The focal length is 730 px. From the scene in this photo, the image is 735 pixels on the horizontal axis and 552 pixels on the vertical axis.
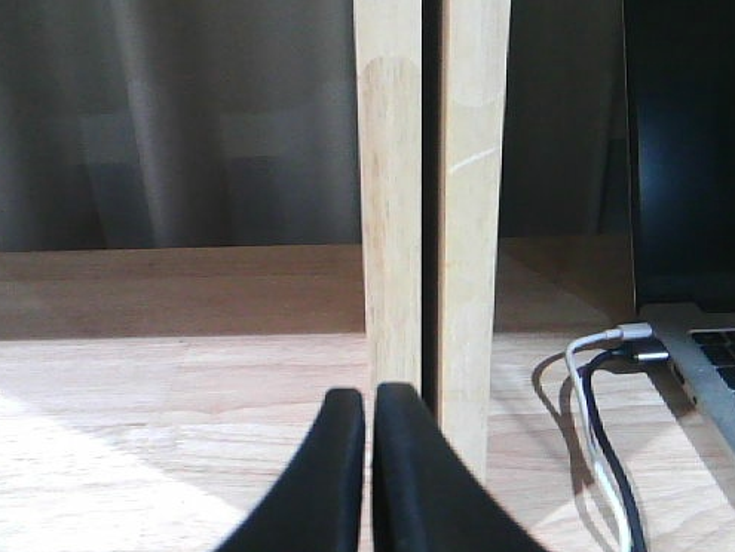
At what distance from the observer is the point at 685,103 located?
43.4 cm

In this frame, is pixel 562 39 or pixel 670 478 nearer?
pixel 670 478

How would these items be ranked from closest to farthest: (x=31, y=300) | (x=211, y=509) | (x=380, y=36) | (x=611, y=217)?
(x=380, y=36)
(x=211, y=509)
(x=31, y=300)
(x=611, y=217)

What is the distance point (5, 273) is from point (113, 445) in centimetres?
23.5

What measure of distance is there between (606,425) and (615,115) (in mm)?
308

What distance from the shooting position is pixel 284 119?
1.993 feet

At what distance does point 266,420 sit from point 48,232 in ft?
1.17

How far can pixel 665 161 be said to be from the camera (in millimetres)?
436

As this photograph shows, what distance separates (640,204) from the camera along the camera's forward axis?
43.8 centimetres

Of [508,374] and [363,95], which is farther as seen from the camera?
[508,374]

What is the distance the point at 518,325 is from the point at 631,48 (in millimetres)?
180

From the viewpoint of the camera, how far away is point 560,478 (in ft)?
1.11

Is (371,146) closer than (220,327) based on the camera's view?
Yes

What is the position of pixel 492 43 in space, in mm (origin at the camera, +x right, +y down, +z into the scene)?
(34, -64, 201)

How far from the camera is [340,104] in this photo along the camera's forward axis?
0.60 m

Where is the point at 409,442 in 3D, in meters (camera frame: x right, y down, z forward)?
(0.005, 0.022, 0.096)

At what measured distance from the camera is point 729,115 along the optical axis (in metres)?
0.43

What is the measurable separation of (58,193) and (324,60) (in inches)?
10.08

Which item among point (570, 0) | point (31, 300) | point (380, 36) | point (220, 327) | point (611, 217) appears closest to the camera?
point (380, 36)

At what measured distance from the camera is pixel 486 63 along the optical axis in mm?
204

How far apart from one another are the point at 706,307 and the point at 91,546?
35.1cm

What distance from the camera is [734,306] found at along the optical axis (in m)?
0.44

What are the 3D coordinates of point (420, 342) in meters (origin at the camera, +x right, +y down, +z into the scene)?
(0.018, 0.022, 0.245)
